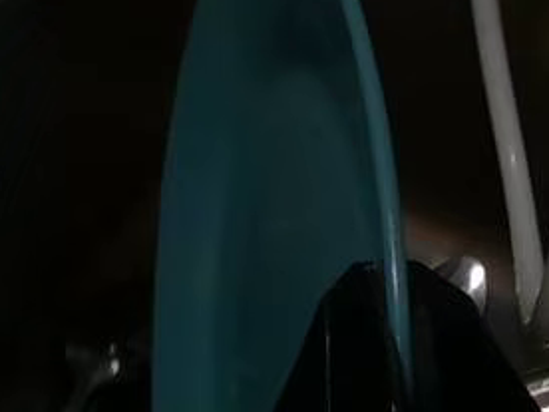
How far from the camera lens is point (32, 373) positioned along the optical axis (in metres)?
0.299

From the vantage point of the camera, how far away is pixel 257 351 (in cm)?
20.5

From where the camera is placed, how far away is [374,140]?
0.316 ft

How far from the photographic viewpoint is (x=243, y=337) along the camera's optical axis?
213 mm

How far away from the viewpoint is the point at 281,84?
18.3cm

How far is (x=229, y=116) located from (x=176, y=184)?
3.2 centimetres

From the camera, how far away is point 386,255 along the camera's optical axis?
89 mm

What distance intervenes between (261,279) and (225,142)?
0.040 metres

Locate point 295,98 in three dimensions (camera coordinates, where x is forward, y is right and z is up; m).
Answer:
(0.177, 0.005, 0.024)

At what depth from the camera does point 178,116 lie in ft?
0.745

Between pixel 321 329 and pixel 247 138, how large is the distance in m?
0.125

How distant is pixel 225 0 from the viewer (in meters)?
0.196

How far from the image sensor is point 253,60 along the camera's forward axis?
0.640ft

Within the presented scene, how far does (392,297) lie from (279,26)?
0.351ft

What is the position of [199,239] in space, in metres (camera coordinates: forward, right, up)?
(0.232, -0.021, -0.009)

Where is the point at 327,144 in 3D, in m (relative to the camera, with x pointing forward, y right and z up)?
(0.163, 0.011, 0.013)
